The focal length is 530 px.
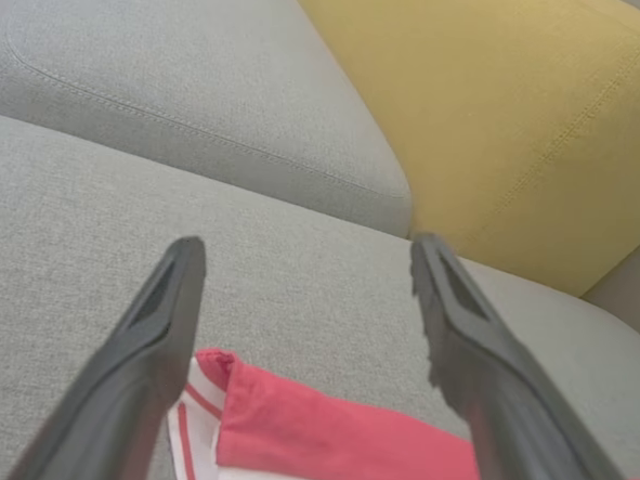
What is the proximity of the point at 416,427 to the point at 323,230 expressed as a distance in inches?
8.51

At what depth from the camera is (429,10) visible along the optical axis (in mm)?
889

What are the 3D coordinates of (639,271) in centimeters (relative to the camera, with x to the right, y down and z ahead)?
(49.4, 4.8, 82.8)

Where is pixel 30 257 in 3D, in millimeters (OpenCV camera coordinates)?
(-146, 9, 263)

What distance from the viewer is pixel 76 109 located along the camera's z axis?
494 mm

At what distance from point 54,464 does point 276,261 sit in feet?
1.015

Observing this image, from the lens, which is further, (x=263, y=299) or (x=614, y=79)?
(x=614, y=79)

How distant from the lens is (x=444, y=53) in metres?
0.829

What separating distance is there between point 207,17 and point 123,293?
1.791ft

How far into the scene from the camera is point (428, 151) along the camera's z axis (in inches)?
31.63

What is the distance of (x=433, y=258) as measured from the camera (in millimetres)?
96

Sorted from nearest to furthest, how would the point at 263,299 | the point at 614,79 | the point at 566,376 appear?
the point at 263,299 → the point at 566,376 → the point at 614,79

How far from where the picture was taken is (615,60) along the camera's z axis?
612mm

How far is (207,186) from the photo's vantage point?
0.418 meters

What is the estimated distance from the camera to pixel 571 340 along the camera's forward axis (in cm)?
53.4

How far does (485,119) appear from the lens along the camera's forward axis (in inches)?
28.34

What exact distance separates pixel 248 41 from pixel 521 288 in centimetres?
47.6

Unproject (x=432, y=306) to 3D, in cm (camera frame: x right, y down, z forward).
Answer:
(1.9, 1.1, 9.0)

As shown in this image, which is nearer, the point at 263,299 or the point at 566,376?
the point at 263,299

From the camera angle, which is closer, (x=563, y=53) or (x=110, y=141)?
(x=110, y=141)

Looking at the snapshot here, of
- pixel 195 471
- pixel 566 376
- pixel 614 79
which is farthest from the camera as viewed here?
pixel 614 79

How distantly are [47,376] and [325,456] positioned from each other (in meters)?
0.122

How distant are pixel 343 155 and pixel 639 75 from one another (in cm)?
35.8
